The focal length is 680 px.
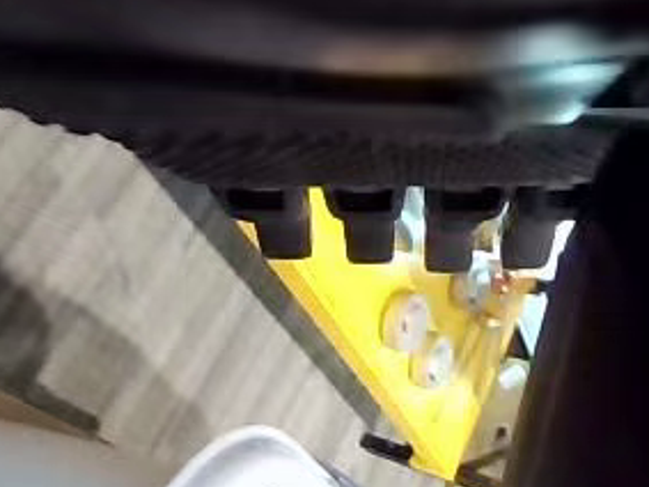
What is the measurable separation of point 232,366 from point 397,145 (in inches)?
39.24

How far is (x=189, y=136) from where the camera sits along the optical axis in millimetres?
69

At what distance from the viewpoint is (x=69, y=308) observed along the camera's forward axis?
813mm

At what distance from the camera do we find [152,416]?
92.3 cm

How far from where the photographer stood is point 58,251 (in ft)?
2.603

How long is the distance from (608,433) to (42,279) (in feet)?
2.625

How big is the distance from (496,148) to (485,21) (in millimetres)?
17

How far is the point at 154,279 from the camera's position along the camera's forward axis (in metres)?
0.902

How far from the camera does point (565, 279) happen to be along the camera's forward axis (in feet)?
0.212

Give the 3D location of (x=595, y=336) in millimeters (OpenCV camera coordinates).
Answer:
(24, 8, 58)

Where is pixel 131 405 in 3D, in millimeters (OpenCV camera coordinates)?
(-248, 211, 895)

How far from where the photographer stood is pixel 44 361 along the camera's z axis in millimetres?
795

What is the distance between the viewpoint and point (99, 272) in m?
0.837

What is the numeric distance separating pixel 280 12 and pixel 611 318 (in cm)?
3.6

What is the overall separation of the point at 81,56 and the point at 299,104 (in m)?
0.016

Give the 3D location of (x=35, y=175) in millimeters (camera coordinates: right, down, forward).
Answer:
(-296, -65, 766)

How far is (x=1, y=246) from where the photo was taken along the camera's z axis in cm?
74.5
